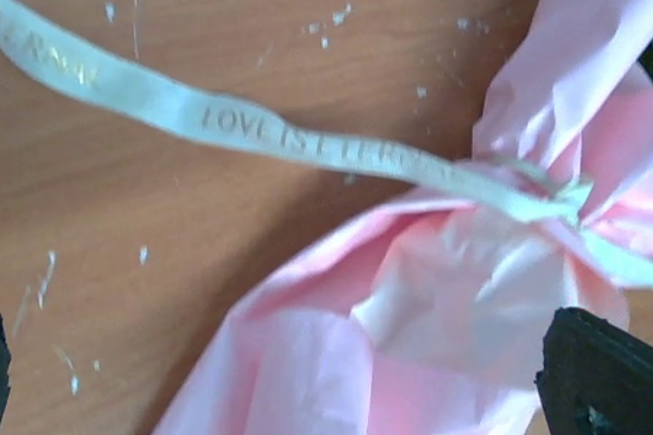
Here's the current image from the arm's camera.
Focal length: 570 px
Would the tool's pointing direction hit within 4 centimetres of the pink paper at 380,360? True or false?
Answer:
False
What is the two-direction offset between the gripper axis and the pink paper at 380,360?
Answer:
Right 4.0 centimetres / down 9.0 centimetres
